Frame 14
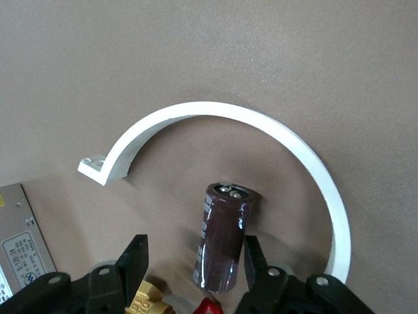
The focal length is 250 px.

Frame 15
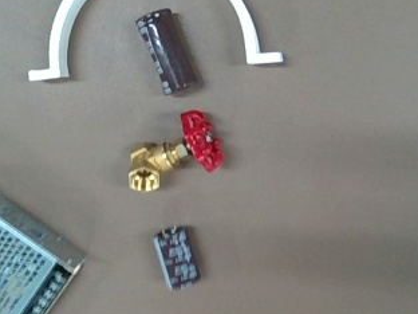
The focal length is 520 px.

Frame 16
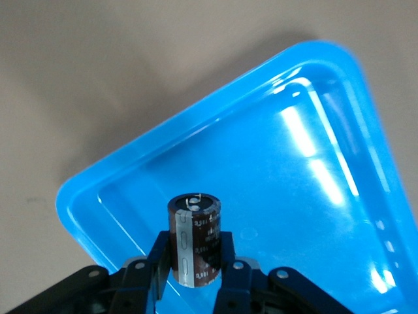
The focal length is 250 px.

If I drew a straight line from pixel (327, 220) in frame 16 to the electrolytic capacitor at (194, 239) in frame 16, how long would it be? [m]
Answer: 0.161 meters
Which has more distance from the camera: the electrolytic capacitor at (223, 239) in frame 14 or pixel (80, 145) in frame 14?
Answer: pixel (80, 145) in frame 14
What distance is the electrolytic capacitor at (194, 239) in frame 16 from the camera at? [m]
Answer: 0.133 meters
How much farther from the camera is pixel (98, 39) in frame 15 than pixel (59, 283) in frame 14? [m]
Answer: 0.331 meters
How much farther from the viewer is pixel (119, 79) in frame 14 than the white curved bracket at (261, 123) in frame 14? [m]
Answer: 0.050 meters
